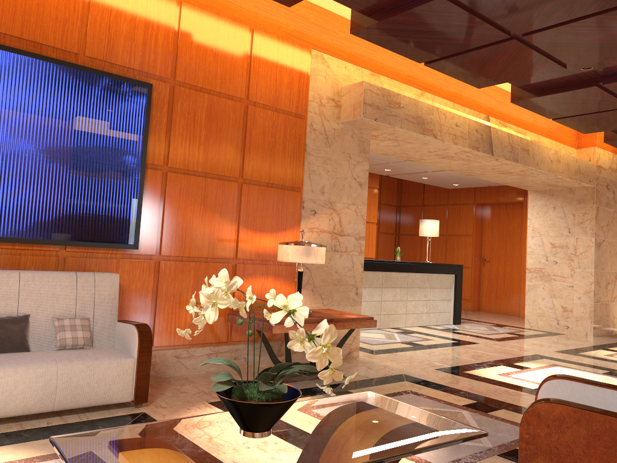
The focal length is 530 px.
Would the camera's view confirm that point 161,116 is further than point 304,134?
No

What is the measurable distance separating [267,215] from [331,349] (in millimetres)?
3779

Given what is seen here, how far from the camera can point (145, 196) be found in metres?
4.68

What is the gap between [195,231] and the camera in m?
4.98

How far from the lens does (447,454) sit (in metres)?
3.31

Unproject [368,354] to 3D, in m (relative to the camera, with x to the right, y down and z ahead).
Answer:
(0.73, 1.77, 6.52)

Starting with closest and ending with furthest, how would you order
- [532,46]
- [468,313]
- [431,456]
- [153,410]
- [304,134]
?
1. [431,456]
2. [153,410]
3. [532,46]
4. [304,134]
5. [468,313]

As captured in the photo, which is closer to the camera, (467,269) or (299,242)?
(299,242)

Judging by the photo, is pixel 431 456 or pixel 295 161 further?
pixel 295 161

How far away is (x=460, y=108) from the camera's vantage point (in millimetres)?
7800

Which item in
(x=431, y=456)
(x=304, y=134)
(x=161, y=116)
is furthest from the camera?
(x=304, y=134)

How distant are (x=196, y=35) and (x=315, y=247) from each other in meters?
2.29

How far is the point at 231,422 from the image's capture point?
2155 mm

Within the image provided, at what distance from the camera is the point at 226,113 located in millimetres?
5222

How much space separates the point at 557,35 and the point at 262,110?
2860 millimetres

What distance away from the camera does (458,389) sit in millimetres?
5042

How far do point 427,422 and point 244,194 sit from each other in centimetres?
341

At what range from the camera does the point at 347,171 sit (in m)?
6.31

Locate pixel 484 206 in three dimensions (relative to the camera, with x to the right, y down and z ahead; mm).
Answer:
(4448, -92, 13521)

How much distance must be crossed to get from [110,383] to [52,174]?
1.66m

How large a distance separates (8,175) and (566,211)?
9.54 metres

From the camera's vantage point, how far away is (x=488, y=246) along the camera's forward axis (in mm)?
13301

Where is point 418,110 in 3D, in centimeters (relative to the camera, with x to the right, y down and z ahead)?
(136, -123, 662)
